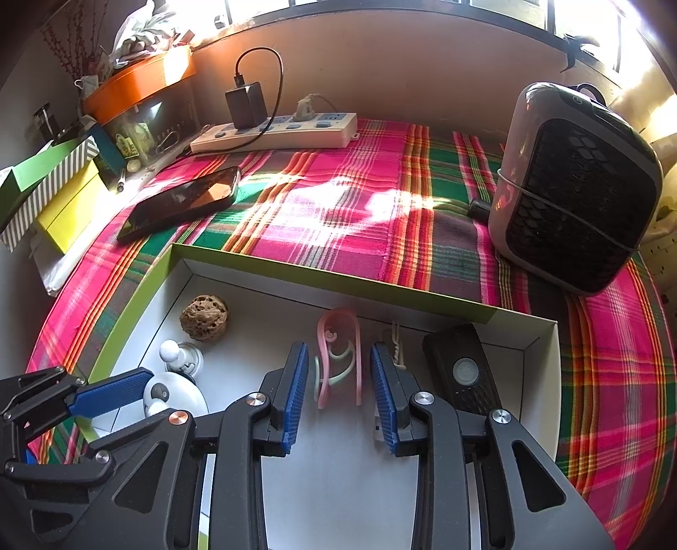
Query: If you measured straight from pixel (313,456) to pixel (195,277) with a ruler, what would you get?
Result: roughly 148 mm
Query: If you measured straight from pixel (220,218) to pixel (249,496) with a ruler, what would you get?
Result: roughly 226 mm
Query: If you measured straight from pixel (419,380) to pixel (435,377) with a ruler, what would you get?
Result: roughly 16 mm
